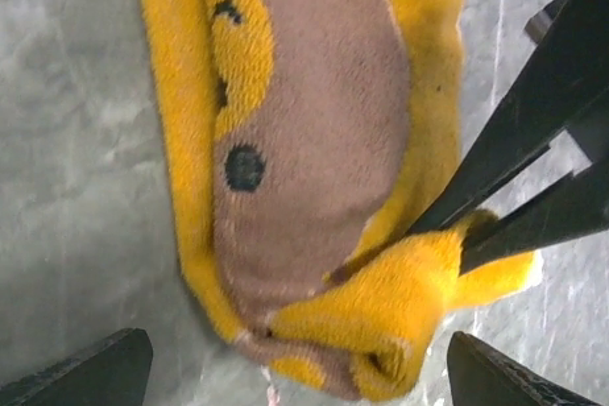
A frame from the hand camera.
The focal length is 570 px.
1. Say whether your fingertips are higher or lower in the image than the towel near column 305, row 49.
lower
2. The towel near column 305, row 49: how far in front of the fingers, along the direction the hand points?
0.061 metres
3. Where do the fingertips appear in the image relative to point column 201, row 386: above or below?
above
